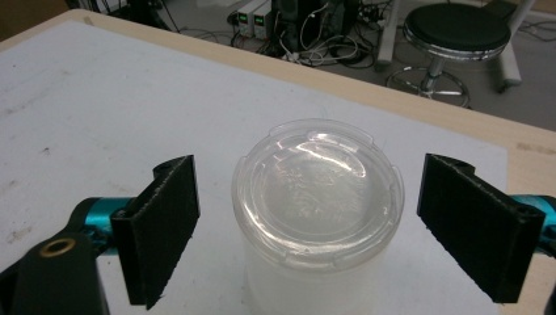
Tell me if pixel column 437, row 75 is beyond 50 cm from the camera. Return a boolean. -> True
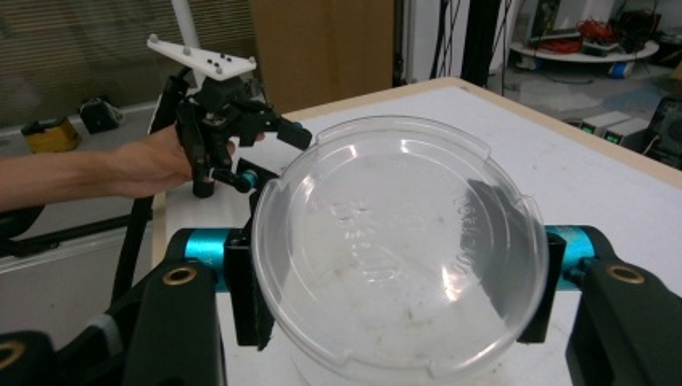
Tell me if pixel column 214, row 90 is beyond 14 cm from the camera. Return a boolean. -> True
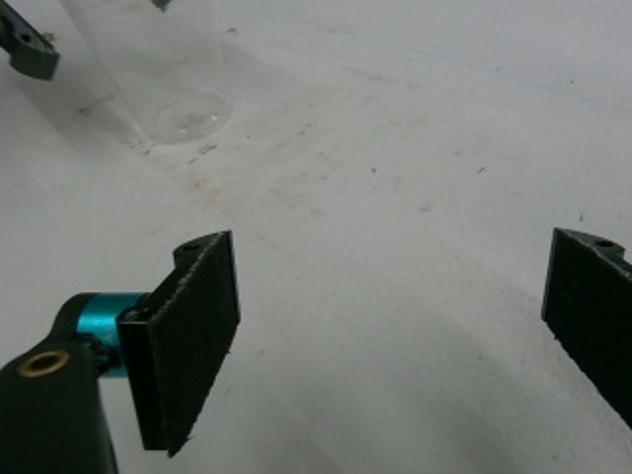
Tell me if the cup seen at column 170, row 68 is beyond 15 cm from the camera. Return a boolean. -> True
